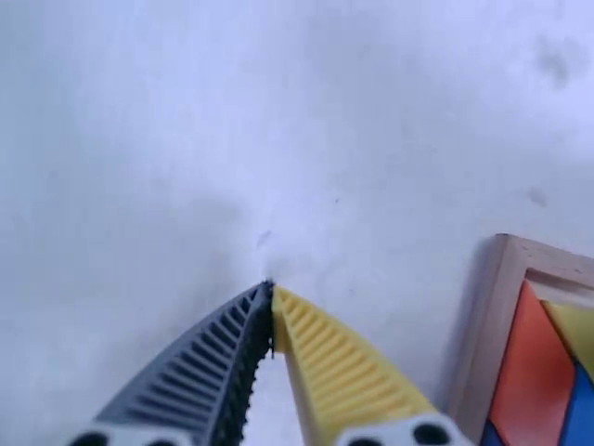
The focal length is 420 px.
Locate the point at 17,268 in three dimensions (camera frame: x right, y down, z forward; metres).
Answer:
(-0.101, 0.016, 0.152)

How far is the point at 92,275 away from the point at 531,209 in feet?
0.536

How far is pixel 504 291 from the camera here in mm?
154

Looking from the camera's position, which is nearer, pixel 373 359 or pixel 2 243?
pixel 373 359

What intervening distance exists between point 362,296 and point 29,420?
0.412 ft

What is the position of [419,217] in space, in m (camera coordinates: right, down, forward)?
(0.046, -0.003, 0.156)

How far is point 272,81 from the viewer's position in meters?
0.159

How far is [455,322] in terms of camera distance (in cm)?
15.4

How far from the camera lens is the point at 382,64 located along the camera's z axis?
0.160 m

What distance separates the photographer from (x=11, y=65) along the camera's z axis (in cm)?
15.7

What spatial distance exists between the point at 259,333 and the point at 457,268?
0.265 feet

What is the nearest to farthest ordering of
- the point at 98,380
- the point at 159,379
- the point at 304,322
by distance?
the point at 159,379 → the point at 304,322 → the point at 98,380

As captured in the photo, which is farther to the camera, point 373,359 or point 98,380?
point 98,380

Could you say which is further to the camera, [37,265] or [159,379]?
[37,265]

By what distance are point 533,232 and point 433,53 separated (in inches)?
3.03

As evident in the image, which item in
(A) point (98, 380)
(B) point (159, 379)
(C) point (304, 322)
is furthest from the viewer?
(A) point (98, 380)

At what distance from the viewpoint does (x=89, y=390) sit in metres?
0.150

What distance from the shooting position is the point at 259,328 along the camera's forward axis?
0.116 metres

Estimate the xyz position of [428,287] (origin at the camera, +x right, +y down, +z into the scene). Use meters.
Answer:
(0.048, 0.023, 0.154)

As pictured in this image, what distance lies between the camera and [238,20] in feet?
0.527

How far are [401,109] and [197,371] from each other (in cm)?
11.8

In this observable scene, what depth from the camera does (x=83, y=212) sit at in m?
0.154
